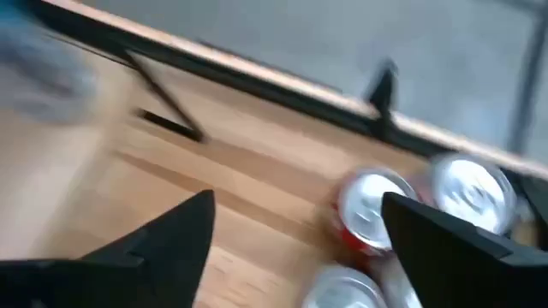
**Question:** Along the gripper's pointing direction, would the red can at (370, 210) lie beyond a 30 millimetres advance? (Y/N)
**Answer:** Y

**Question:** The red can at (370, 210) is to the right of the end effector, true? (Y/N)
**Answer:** Y

